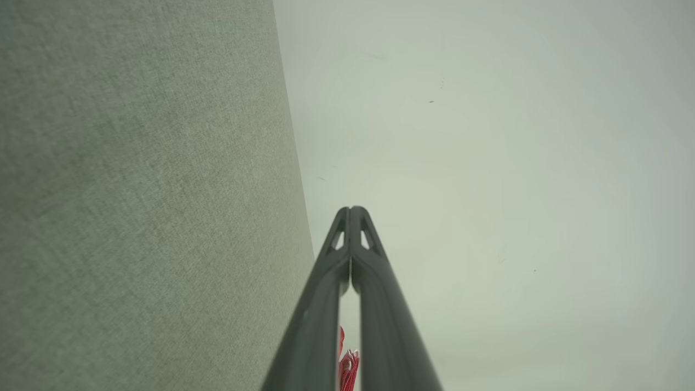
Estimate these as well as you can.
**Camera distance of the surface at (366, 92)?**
Roughly 52.3 cm from the viewpoint.

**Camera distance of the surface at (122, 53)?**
Roughly 14.5 cm from the viewpoint.

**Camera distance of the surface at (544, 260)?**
Roughly 61.6 cm from the viewpoint.

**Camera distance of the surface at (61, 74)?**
Roughly 11.3 cm from the viewpoint.

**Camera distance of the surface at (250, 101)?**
Roughly 31.9 cm from the viewpoint.

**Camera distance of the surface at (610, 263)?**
Roughly 60.1 cm from the viewpoint.

